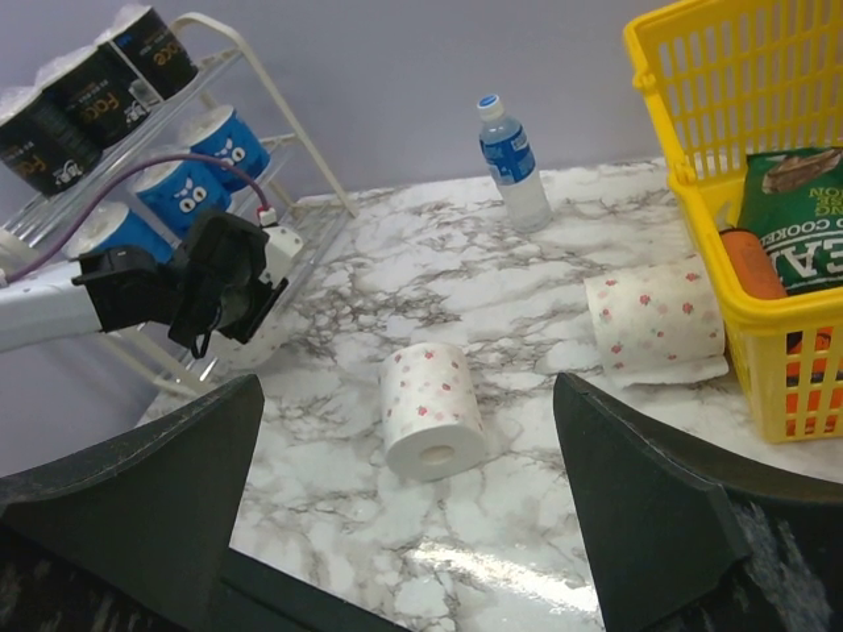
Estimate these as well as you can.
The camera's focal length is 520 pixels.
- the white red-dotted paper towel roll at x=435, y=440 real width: 10 centimeters
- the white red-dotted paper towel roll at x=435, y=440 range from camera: 53 centimeters
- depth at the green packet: 53 centimeters
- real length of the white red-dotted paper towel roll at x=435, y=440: 15 centimeters
